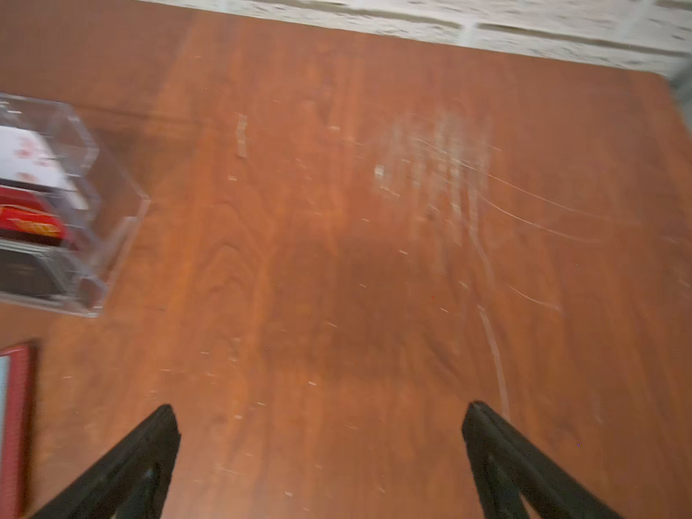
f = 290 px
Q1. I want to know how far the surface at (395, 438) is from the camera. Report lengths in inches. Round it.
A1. 8 inches

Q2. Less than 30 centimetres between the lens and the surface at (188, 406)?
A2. yes

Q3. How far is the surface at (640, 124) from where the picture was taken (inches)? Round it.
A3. 14 inches

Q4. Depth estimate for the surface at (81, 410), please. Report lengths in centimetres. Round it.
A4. 19 centimetres

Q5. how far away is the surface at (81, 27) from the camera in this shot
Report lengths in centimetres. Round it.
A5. 33 centimetres

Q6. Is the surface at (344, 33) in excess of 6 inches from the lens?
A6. yes

